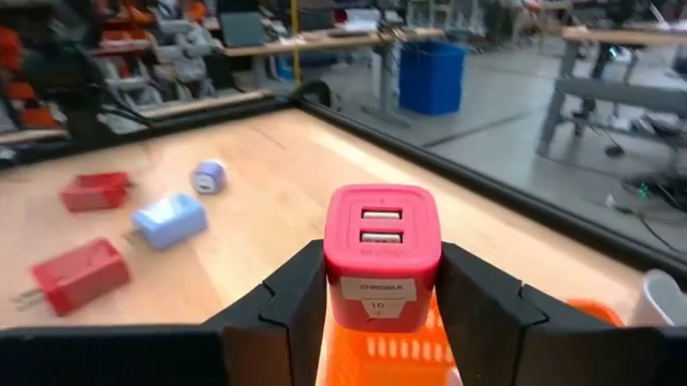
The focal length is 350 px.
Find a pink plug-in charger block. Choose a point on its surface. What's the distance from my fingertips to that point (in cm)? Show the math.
Where the fingertips would meet: pixel (379, 254), depth ~ 10.9 cm
Pink plug-in charger block: pixel (382, 236), depth ~ 10.1 cm
Ahead = object depth - fingertip depth = 10.1 - 10.9 = -0.8 cm
Right of the fingertips ~ 0.0 cm
Down from the fingertips ~ -0.7 cm
Straight-line distance = sqrt(ahead**2 + right**2 + down**2) = sqrt((-0.8)**2 + 0.0**2 + (-0.7)**2) = 1.1 cm
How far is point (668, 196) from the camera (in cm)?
211.4
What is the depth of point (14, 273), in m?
0.308
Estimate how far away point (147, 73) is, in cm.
204.0
